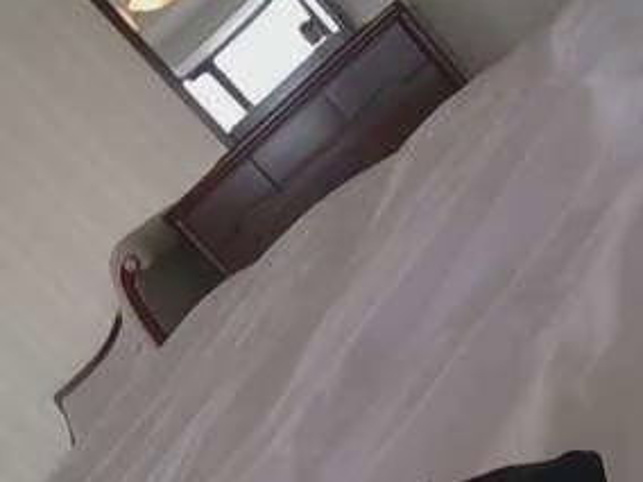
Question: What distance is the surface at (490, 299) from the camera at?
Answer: 47 cm.

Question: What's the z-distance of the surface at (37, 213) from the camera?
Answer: 395 cm.

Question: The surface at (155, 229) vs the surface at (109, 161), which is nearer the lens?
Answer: The surface at (155, 229).

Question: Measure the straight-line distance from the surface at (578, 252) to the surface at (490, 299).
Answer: 6 cm.

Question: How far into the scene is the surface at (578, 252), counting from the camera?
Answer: 43 cm.

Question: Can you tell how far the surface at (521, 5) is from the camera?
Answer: 339 cm.

